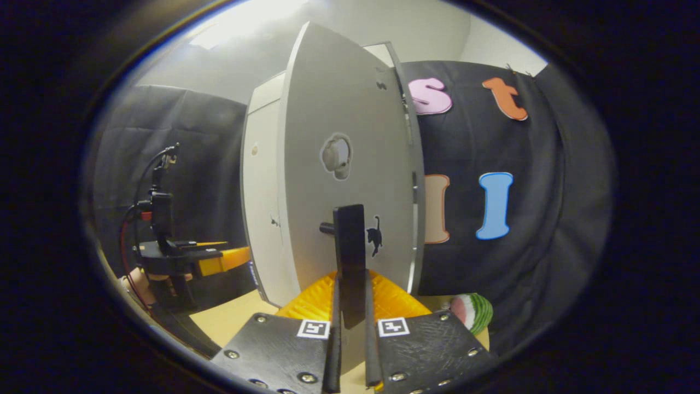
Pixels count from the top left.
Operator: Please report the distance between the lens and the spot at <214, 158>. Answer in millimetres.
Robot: Roughly 623mm.
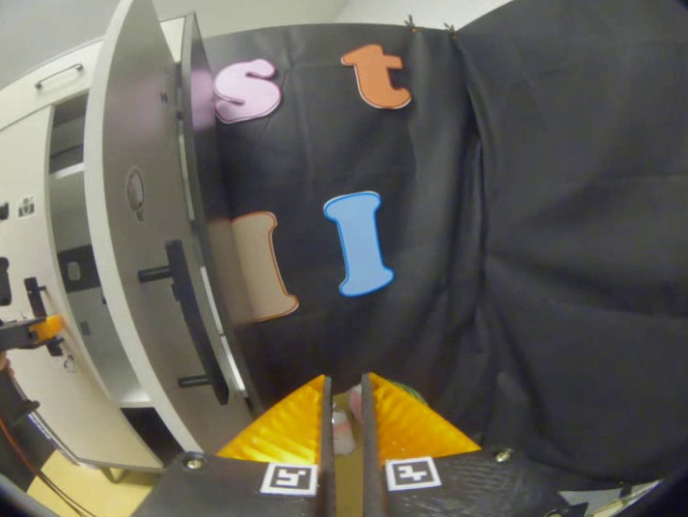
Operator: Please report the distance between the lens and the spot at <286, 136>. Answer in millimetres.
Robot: Roughly 706mm.
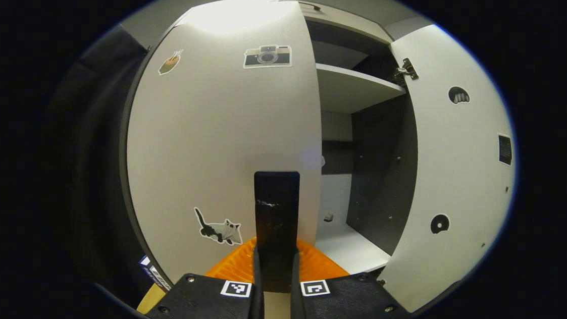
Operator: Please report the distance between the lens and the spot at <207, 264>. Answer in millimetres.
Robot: Roughly 138mm.
